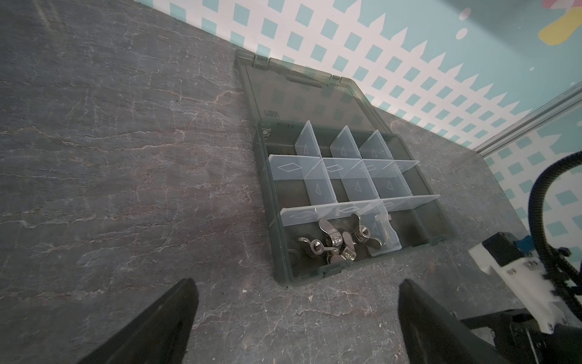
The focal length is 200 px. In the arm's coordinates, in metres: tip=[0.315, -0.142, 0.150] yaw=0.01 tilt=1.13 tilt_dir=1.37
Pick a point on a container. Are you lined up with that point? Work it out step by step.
Container: at (336, 161)
Spot straight below the gripper: (235, 313)
Error right in the picture: about 0.104 m
Error up in the picture: about 0.168 m
Picture right, in the arm's axes = (cos(yaw), sin(yaw)) = (cos(0.01), sin(0.01)) = (1.000, 0.010)
Picture up, in the arm's axes = (-sin(yaw), cos(yaw)) = (-0.010, 1.000)
Move = error right * picture right + error up * picture up = 0.104 * (1.000, 0.010) + 0.168 * (-0.010, 1.000) = (0.102, 0.169) m
Goal = tip + move = (0.315, -0.142) + (0.102, 0.169) = (0.417, 0.027) m
Distance to move = sqrt(0.102^2 + 0.169^2) = 0.197 m
Lined up (within 0.02 m)? 0.197 >= 0.02, so no
